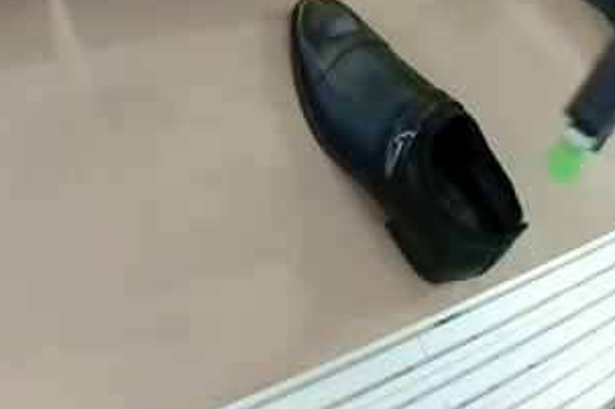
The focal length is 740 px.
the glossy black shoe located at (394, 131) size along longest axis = 27.1 cm.
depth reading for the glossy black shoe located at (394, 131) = 55.5 cm.
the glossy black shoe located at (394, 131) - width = 9.9 cm.
